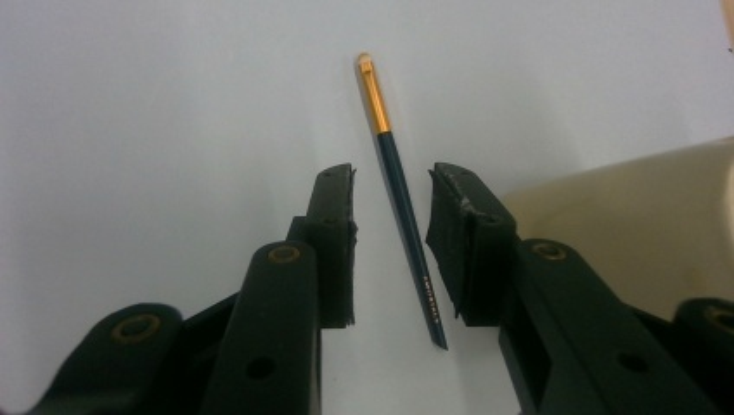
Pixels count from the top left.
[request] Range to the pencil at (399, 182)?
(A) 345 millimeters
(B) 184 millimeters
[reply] B
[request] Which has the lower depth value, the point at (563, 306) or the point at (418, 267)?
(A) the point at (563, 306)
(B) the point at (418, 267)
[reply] A
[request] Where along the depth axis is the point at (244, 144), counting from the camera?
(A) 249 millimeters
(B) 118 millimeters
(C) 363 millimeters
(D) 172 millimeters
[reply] D
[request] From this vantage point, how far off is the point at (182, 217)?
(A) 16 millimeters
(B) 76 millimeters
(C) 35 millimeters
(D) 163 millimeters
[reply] D
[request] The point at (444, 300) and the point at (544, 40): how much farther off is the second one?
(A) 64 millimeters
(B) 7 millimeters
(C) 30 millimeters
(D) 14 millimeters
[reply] C
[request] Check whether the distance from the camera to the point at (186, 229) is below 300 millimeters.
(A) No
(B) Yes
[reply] B
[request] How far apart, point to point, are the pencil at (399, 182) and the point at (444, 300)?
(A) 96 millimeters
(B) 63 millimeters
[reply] B
